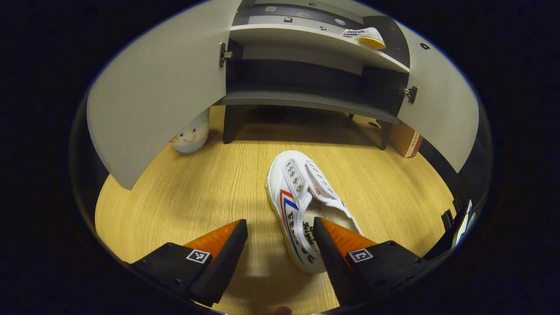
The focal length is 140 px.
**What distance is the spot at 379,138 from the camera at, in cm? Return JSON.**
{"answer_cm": 43.1}

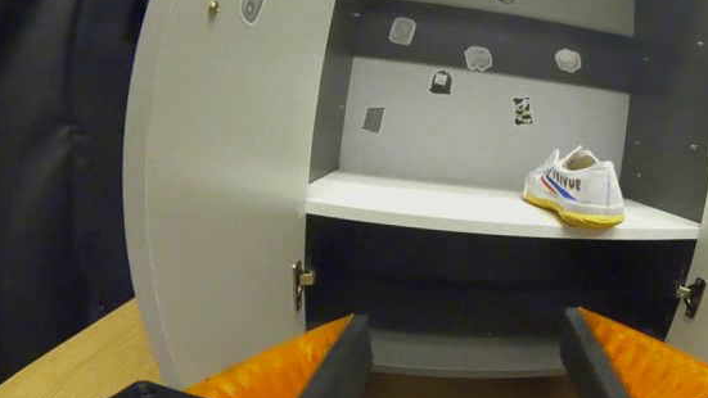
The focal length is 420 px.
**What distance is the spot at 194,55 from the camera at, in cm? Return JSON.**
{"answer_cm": 17.8}

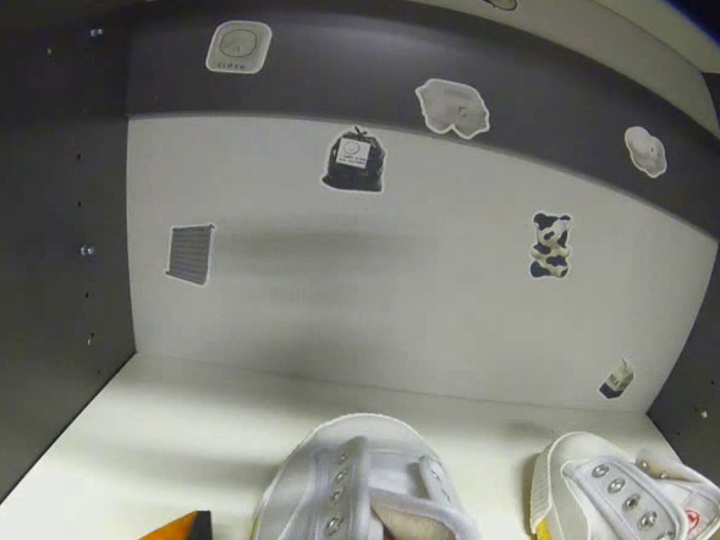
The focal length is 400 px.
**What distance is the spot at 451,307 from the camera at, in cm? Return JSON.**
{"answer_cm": 28.2}

